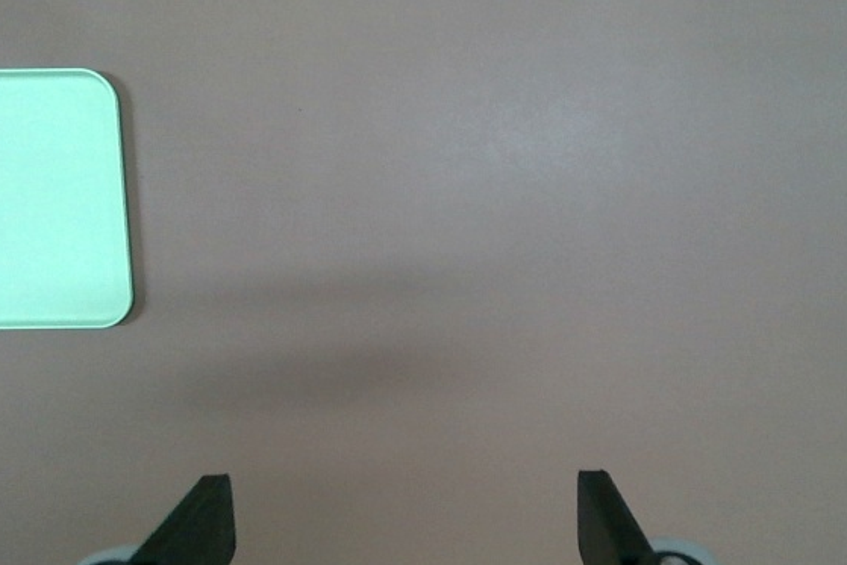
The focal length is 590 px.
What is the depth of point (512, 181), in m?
0.604
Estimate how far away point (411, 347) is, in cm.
62.6
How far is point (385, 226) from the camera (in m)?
0.610
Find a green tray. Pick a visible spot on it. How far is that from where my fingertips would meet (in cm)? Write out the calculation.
Where the fingertips would meet: at (406, 480), depth ≈ 16.4 cm
Green tray: at (41, 215), depth ≈ 60.7 cm
Forward = object depth - fingertip depth = 60.7 - 16.4 = 44.3 cm
Right of the fingertips ≈ -41.0 cm
Down from the fingertips ≈ -11.4 cm
Total distance = sqrt(forward^2 + right^2 + down^2) = sqrt(44.3^2 + (-41.0)^2 + (-11.4)^2) = 61.4 cm
